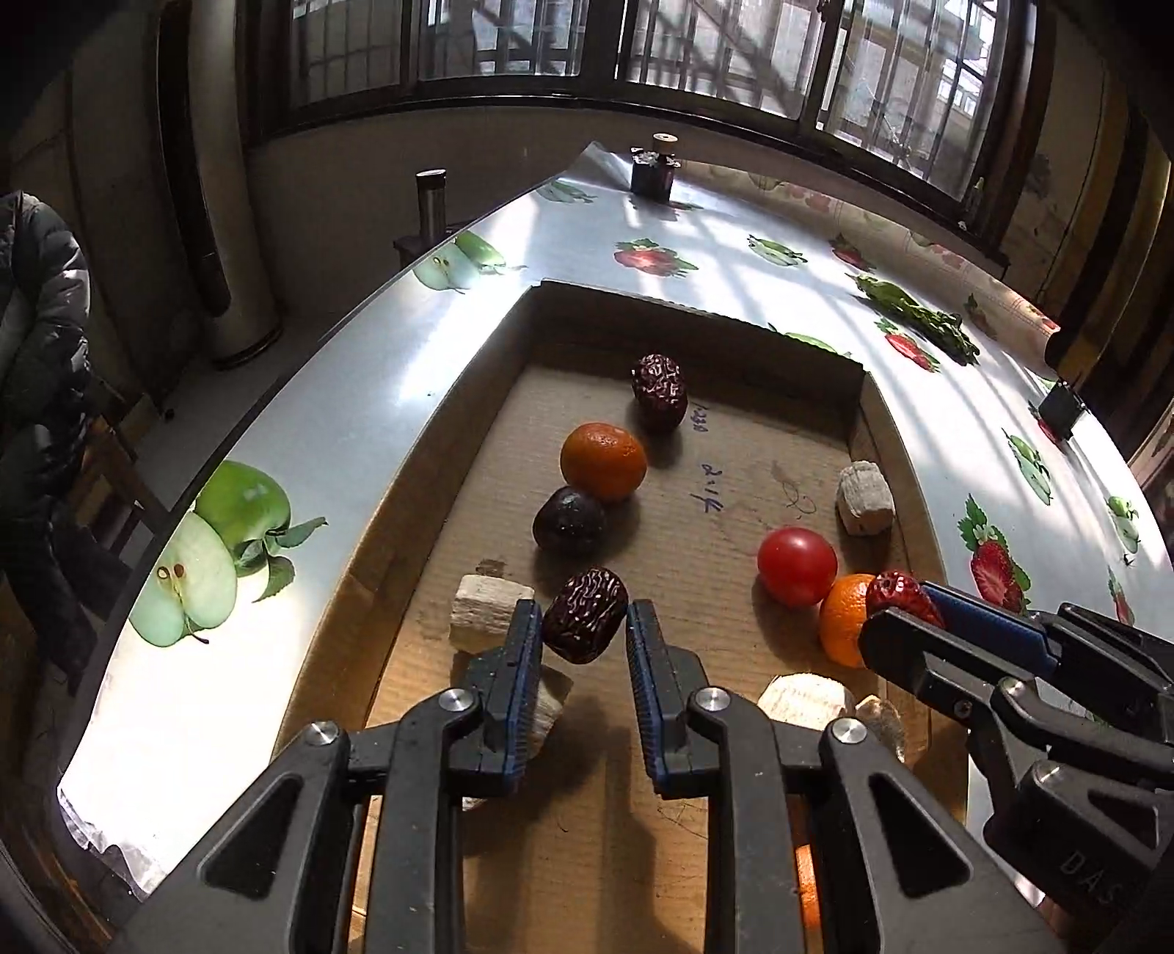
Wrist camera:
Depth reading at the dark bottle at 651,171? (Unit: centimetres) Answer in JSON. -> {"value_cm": 48.1}
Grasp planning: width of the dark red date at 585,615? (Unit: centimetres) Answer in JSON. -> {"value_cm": 1.9}
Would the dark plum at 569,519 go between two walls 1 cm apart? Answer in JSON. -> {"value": false}
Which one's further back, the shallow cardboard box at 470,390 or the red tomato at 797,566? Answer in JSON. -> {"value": "shallow cardboard box"}
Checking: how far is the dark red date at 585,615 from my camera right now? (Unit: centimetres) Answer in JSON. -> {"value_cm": 11.5}
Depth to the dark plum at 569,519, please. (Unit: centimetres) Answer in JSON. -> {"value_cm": 15.6}
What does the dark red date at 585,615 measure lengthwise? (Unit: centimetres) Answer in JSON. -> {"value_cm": 2.7}
